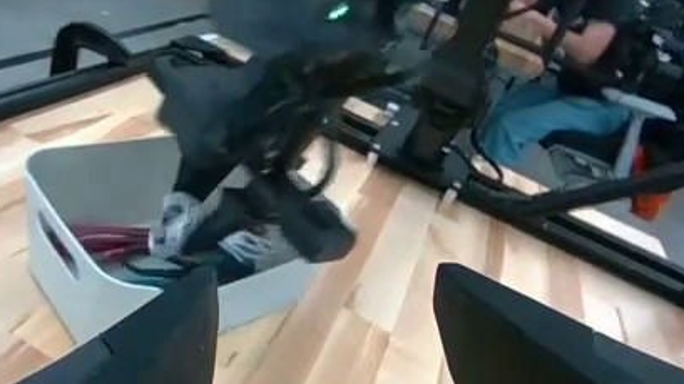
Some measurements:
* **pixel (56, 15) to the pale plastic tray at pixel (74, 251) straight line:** 307.7 cm
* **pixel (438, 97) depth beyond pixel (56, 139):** 17.5 cm
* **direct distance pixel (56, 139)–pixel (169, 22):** 320.2 cm
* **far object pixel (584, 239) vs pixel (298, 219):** Pixel (584, 239)
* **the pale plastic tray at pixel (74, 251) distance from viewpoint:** 27.6 cm
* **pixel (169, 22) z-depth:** 339.0 cm
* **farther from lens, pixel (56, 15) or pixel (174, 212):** Pixel (56, 15)
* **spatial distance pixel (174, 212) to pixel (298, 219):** 10.0 cm
